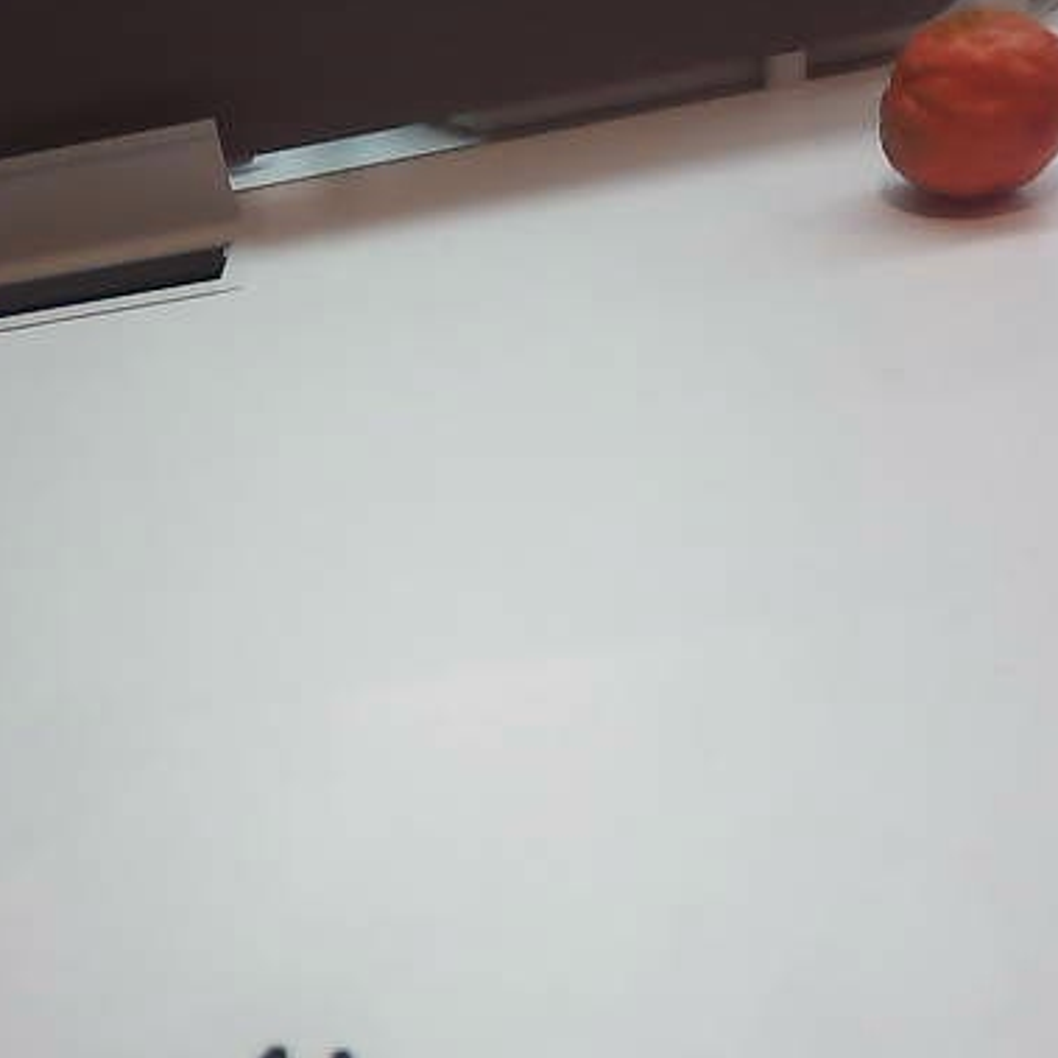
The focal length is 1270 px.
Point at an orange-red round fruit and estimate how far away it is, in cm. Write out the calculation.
Position in the image: (981, 99)
Edge pixels: (978, 9), (978, 196)
Apparent span = 196 - 9 = 187 px
True span ≈ 7.4 cm
Distance from the camera = focal length · true span / apparent span = 1270 · 7.4 / 187 = 50.3 cm
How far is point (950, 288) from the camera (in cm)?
50.1
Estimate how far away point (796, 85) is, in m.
0.733
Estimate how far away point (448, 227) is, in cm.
65.7
